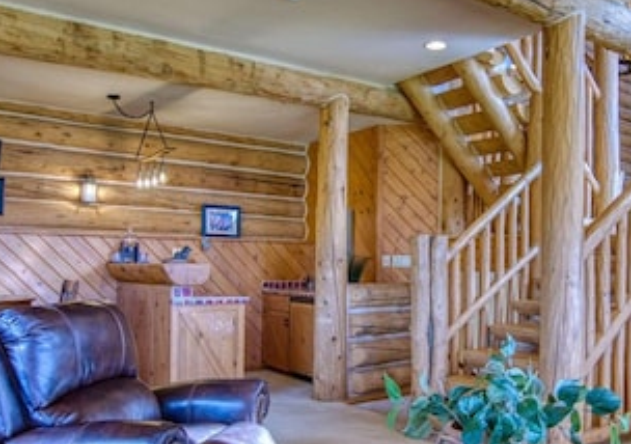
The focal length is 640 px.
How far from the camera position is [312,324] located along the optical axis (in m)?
6.04

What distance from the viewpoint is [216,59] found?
486 centimetres

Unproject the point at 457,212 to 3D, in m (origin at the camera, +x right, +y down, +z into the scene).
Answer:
(1.40, -0.08, 6.12)

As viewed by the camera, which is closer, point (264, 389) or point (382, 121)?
point (264, 389)

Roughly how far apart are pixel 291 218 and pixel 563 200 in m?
4.30

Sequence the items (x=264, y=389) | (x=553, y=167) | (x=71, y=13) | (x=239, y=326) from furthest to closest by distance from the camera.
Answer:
(x=239, y=326) > (x=71, y=13) > (x=553, y=167) > (x=264, y=389)

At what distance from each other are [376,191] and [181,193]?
200cm

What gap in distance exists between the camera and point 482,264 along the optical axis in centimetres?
463

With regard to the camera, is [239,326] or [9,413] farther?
[239,326]

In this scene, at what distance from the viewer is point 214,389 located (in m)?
2.78

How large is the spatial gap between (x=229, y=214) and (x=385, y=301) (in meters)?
2.26

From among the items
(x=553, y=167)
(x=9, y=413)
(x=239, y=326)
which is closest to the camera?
(x=9, y=413)

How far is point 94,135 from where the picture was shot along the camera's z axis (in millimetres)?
6432

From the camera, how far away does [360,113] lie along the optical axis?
5.72 m

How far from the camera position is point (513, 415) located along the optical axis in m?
1.19

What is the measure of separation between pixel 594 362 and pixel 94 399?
2.75 meters

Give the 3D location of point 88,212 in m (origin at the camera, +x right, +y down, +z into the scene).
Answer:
(-2.06, -0.06, 6.33)

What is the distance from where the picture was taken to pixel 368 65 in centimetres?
513

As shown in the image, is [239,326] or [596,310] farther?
[239,326]

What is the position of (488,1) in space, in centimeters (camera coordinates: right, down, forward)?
(91, -114, 333)

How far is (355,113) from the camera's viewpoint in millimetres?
5749

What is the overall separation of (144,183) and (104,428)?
4059 mm

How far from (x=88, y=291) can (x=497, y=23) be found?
4266 millimetres
